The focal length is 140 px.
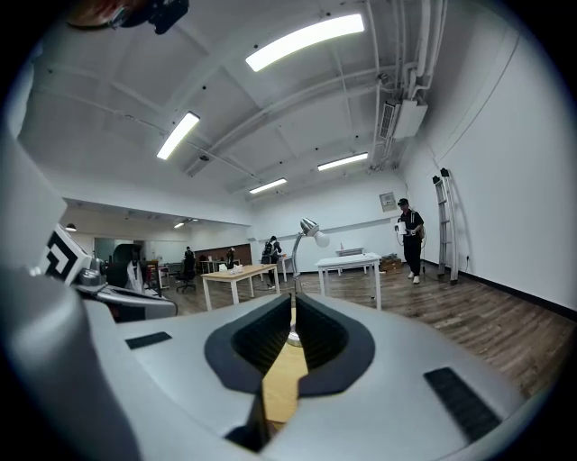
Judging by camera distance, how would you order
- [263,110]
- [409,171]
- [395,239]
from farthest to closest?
1. [395,239]
2. [409,171]
3. [263,110]

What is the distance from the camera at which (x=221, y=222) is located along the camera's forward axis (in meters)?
4.47

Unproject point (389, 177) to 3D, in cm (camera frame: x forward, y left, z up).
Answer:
(366.8, -319.7, 155.7)

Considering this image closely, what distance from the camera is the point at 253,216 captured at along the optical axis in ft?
19.50

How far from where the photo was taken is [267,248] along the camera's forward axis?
413.5 cm

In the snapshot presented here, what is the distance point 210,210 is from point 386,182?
5.72m

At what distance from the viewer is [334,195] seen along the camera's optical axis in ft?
14.70

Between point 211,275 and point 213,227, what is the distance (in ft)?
17.40

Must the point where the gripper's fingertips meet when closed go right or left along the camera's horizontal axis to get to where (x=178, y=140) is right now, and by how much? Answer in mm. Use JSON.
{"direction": "left", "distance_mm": 1778}

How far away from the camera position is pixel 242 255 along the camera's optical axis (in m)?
6.11

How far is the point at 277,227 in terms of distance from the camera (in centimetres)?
540.4

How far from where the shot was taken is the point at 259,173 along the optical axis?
4134 mm

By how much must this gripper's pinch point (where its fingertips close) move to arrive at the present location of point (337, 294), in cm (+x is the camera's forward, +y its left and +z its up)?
(230.7, -94.8, -129.5)

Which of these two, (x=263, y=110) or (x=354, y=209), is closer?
(x=263, y=110)

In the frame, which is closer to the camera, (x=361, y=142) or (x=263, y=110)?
(x=263, y=110)

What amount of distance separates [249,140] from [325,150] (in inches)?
79.02

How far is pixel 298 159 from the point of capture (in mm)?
3663

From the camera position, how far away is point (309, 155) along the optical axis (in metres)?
3.51

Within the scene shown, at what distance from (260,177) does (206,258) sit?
498.6 cm

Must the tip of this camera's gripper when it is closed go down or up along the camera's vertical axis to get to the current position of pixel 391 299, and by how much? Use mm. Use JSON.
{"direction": "down", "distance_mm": 1131}

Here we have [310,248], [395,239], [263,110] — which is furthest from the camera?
[310,248]

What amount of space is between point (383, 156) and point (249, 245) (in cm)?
601.9

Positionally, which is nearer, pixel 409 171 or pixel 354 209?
pixel 409 171

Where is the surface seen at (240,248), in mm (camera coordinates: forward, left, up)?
(6211, 2343, -1044)

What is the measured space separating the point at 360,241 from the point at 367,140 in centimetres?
293.5

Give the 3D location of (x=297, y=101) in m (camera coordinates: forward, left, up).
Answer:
(1.977, -0.139, 2.302)

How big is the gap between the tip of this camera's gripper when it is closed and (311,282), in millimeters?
3864
